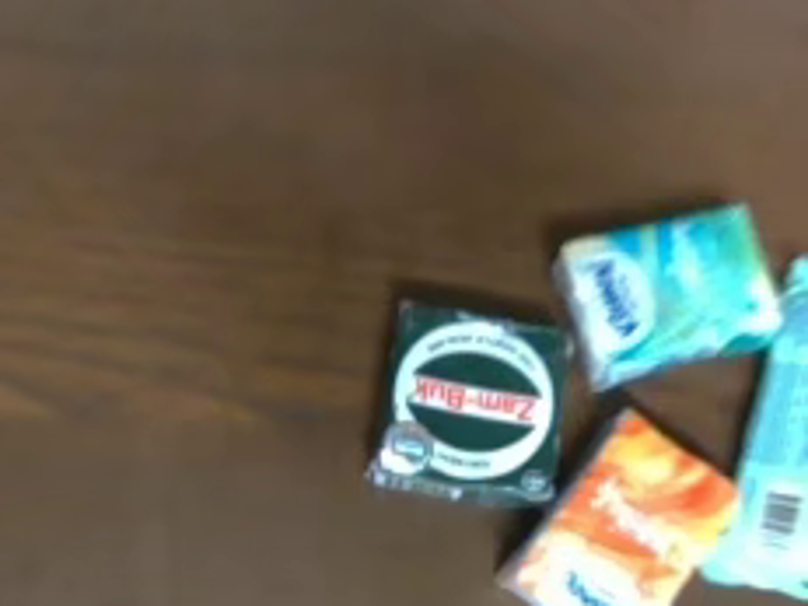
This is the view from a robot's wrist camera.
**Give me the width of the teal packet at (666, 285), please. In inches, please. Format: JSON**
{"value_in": 2.0}

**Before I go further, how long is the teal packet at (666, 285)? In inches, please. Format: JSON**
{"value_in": 2.9}

